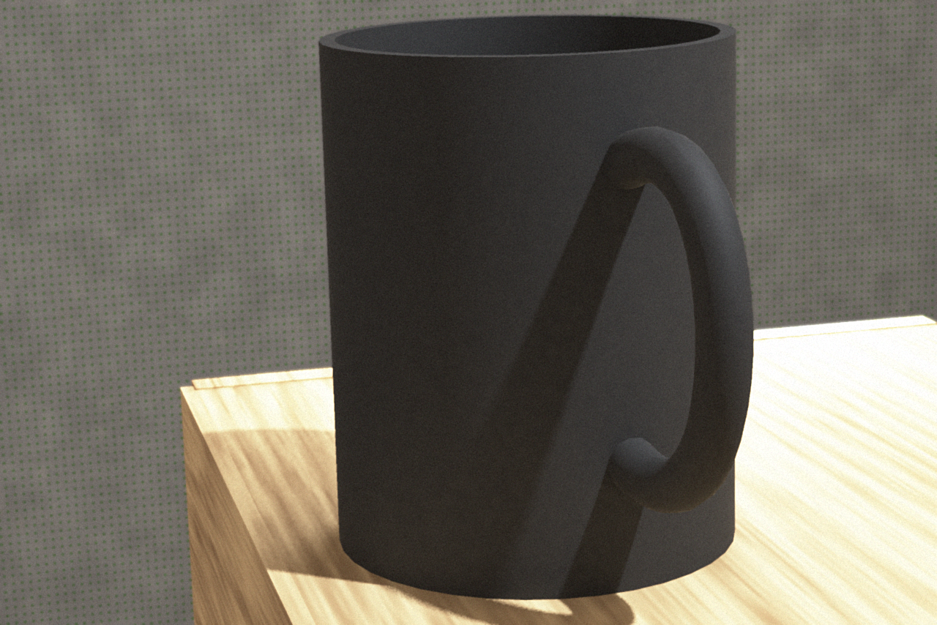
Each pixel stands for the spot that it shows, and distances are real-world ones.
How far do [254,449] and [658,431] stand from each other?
13.2 cm

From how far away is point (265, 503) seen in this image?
1.488ft

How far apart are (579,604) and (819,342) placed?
208 millimetres

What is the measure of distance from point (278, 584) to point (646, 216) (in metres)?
0.100

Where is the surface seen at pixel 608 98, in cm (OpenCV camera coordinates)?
(2.5, -3.8, 37.5)

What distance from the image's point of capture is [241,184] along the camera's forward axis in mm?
2903

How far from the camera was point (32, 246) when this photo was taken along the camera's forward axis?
2.850m

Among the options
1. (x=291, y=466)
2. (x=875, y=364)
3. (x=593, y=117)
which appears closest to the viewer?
(x=593, y=117)

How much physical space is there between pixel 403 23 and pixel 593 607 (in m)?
0.129

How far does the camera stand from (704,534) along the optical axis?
407mm

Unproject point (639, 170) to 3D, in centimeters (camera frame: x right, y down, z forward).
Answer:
(3.0, -2.5, 36.6)

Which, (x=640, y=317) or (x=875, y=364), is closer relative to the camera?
(x=640, y=317)

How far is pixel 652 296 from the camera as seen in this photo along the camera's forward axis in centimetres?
38.7

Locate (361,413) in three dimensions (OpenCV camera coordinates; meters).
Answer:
(-0.020, 0.019, 0.404)

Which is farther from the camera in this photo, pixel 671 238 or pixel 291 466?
pixel 291 466

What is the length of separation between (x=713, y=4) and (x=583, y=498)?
8.820 ft

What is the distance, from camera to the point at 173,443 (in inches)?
116.41

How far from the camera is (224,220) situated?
290.7 cm

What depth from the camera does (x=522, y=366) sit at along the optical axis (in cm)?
38.3

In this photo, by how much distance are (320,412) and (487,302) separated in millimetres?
149

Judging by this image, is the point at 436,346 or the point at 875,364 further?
the point at 875,364

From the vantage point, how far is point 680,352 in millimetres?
393

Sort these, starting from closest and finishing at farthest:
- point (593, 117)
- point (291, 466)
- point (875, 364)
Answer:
point (593, 117), point (291, 466), point (875, 364)
